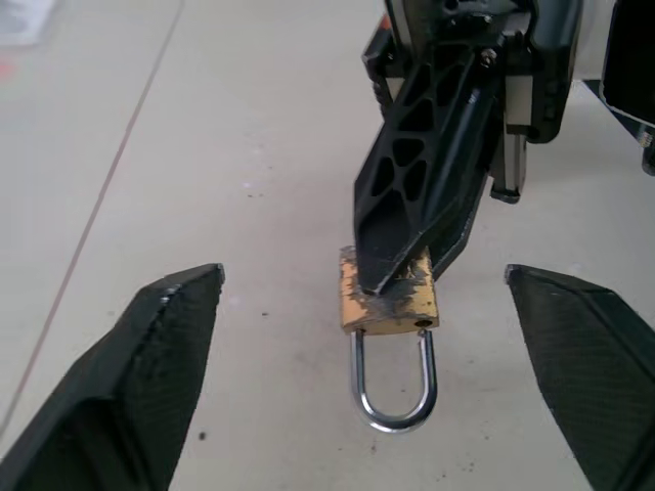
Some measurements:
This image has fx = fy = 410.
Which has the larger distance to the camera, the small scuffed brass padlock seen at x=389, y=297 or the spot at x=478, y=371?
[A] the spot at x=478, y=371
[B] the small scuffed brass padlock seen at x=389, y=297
[A] the spot at x=478, y=371
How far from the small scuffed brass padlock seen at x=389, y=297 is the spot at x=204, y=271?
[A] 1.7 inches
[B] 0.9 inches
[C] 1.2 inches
[A] 1.7 inches
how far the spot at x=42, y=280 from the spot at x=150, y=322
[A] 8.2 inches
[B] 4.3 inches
[A] 8.2 inches
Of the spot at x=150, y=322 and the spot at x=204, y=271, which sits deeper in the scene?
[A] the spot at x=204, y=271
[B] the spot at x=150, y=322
[A] the spot at x=204, y=271
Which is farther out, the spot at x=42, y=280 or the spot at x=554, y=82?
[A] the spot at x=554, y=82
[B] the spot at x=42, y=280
[B] the spot at x=42, y=280
